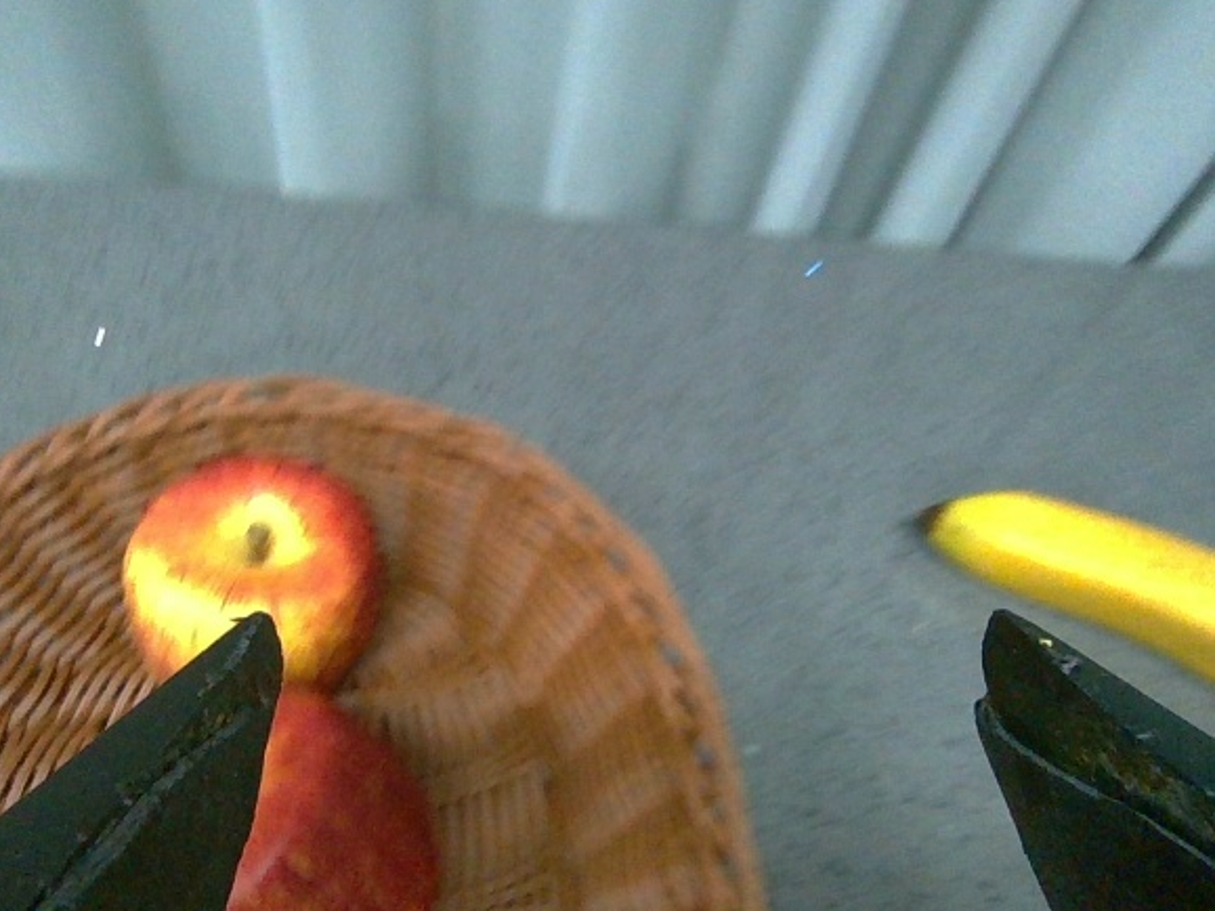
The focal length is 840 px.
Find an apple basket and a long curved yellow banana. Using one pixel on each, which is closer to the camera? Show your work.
Apple basket: at (536, 674), depth ≈ 25.9 cm
Long curved yellow banana: at (1111, 569), depth ≈ 30.7 cm
Compare the depths: 25.9 < 30.7
Closer: apple basket
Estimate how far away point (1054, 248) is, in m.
0.497
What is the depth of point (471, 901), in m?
0.230
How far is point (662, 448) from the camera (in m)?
0.359
